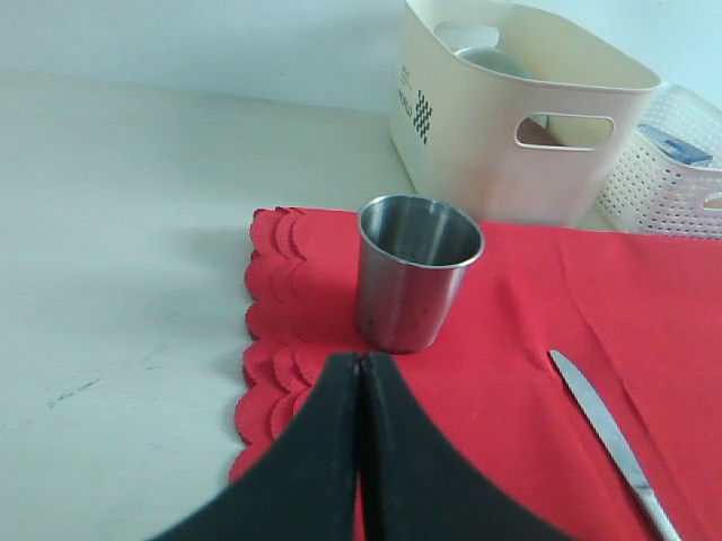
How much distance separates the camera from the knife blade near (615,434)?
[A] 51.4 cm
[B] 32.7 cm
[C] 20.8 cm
[B] 32.7 cm

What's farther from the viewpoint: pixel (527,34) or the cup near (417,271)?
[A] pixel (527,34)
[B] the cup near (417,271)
[A] pixel (527,34)

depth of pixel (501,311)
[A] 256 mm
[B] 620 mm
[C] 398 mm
[C] 398 mm

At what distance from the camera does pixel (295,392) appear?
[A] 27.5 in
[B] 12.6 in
[B] 12.6 in

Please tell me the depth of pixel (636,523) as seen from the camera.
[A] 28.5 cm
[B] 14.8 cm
[A] 28.5 cm

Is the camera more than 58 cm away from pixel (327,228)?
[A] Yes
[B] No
[B] No

